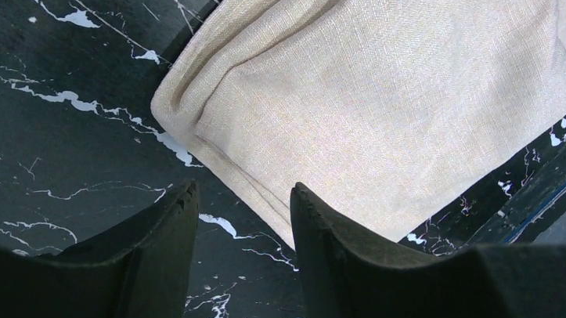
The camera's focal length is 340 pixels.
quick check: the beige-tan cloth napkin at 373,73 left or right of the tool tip Right.
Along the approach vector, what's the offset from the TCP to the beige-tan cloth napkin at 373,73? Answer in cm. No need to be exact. 8cm more.
